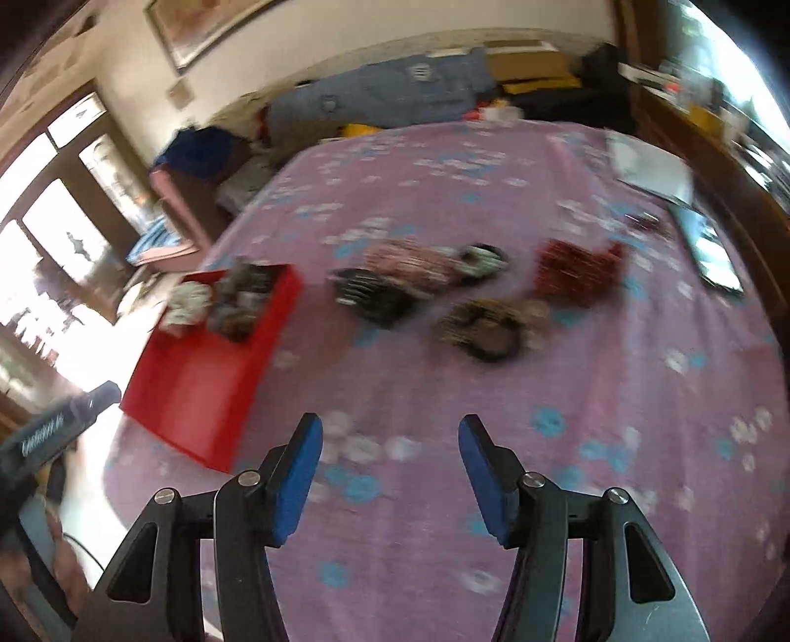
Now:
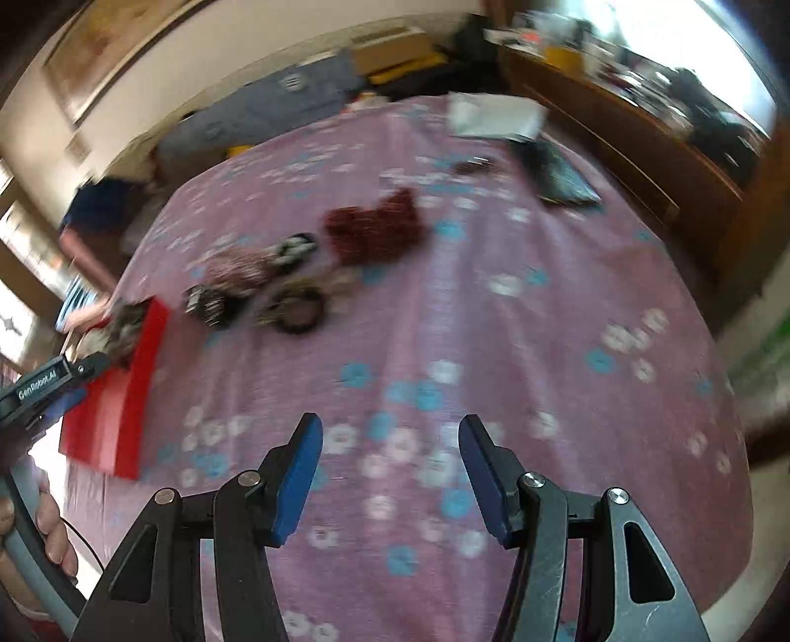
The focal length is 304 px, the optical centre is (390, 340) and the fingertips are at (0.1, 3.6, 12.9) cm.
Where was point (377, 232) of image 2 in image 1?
[591, 278]
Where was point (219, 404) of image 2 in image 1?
[376, 417]
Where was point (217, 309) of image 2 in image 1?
[388, 306]
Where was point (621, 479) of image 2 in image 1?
[714, 551]
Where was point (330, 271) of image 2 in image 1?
[521, 299]
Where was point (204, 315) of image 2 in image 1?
[367, 307]
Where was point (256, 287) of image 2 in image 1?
[431, 291]
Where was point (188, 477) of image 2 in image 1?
[314, 492]
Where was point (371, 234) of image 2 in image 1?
[585, 278]
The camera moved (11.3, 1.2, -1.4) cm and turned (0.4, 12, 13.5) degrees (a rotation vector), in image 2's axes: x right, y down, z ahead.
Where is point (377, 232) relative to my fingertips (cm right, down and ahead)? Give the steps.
Same point in image 1: (591, 278)
Lens distortion: too large to triangulate
Estimated depth ≈ 24.7 cm
Right of the camera ≈ -1.2 cm
Down from the camera ≈ -9.2 cm
From the fingertips = (right, down, depth) - fingertips = (-1.2, -9.2, 24.7) - (0.1, 3.6, 12.9) = (-1.3, -12.8, 11.8) cm
Between the fingers? no
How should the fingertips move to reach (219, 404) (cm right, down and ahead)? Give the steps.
Same point in image 1: (376, 417)
Lens distortion: too large to triangulate
Estimated depth ≈ 24.3 cm
Right of the camera ≈ -15.7 cm
Down from the camera ≈ 5.9 cm
From the fingertips = (right, down, depth) - fingertips = (-15.7, 5.9, 24.3) - (0.1, 3.6, 12.9) = (-15.8, 2.3, 11.4) cm
Between the fingers? no
